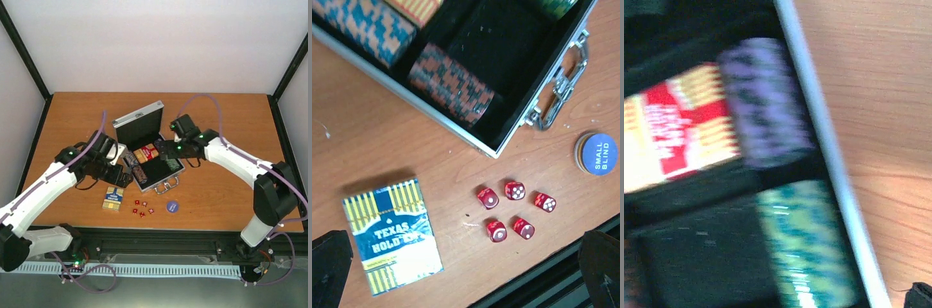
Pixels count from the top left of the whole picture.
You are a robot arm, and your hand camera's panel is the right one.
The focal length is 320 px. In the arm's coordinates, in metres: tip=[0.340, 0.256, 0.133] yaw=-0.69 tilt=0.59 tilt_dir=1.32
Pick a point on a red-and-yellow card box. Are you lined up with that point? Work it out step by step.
Red-and-yellow card box: pixel (680, 136)
Where the gripper would land: (791, 261)
Gap right in the picture ≈ -0.076 m
Gap up in the picture ≈ 0.076 m
Picture right, in the arm's axes = (cos(yaw), sin(yaw)) = (cos(-0.69), sin(-0.69)) = (0.771, -0.637)
Picture up, in the arm's axes = (-sin(yaw), cos(yaw)) = (0.637, 0.771)
Move = gap right * picture right + gap up * picture up = -0.076 * (0.771, -0.637) + 0.076 * (0.637, 0.771) = (-0.010, 0.107) m
Target = tip + move = (0.340, 0.256) + (-0.010, 0.107) = (0.330, 0.363) m
Distance to move = sqrt((-0.010)^2 + 0.107^2) = 0.107 m
Lined up (within 0.02 m)? 0.107 >= 0.02, so no
